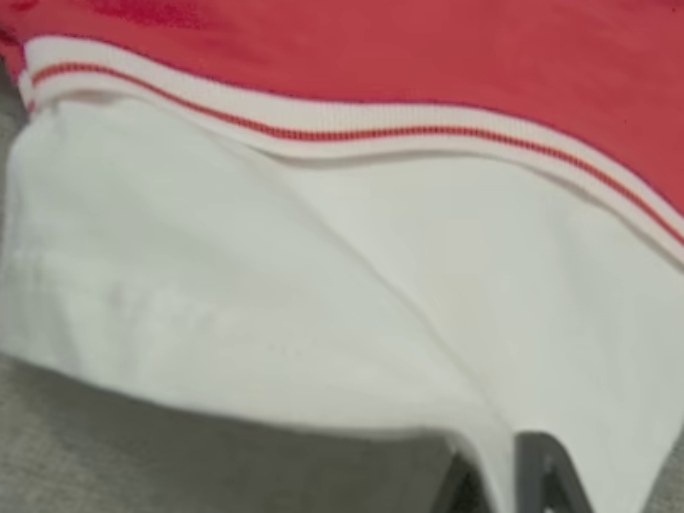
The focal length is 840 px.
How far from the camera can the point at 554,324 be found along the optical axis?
149 mm

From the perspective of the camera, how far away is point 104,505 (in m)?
0.135

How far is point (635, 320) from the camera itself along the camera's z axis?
0.512 ft

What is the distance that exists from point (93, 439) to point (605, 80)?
14.7cm

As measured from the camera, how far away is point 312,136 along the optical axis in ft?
0.560

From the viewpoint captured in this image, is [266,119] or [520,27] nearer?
[266,119]

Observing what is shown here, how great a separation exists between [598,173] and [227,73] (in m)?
0.080

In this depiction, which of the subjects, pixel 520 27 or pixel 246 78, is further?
pixel 520 27

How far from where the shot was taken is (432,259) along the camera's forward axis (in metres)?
0.155

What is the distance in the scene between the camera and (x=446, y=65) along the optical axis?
0.658 ft

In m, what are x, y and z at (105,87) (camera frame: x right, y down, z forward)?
(-0.042, -0.030, 0.168)

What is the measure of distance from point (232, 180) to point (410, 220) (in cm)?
3.7

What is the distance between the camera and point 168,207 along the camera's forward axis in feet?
0.455

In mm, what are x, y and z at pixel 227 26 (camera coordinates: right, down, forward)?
(-24, -49, 197)

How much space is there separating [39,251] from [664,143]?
140 mm

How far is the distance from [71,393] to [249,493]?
36mm

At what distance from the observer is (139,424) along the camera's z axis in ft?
0.479

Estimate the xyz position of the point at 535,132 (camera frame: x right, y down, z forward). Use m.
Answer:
(0.041, -0.026, 0.180)

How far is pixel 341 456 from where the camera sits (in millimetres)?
144

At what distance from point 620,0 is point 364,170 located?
0.109 m
